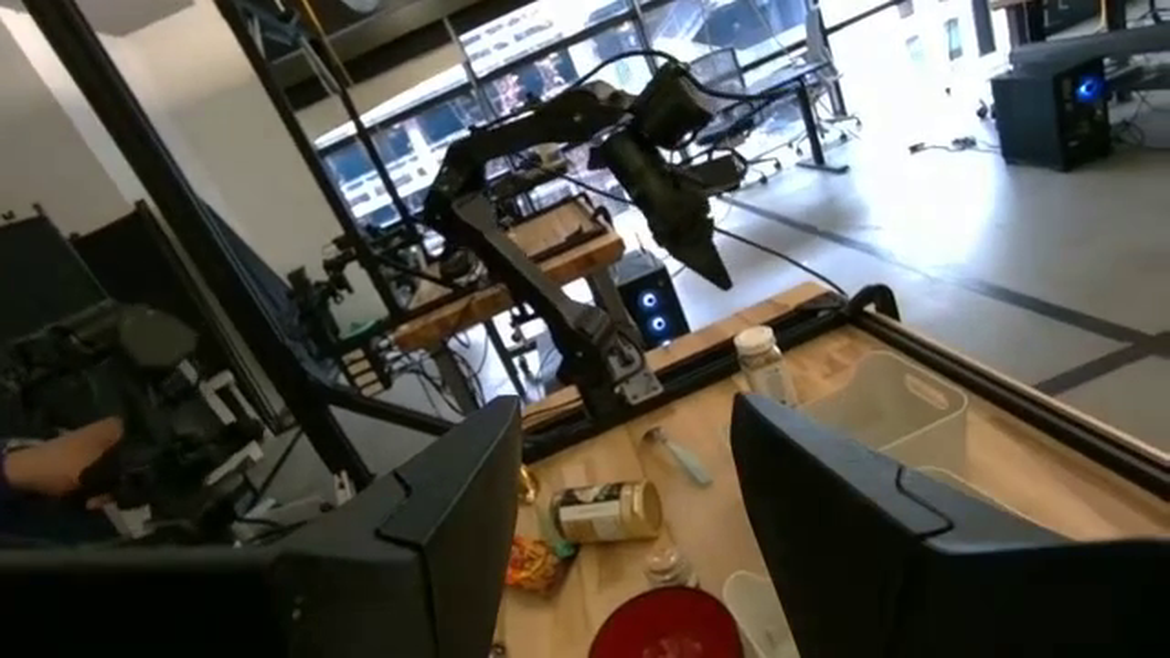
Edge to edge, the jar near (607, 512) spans 55 mm.
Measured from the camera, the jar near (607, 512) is 604 mm away.
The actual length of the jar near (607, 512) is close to 117 mm.
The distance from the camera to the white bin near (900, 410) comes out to 604 mm.
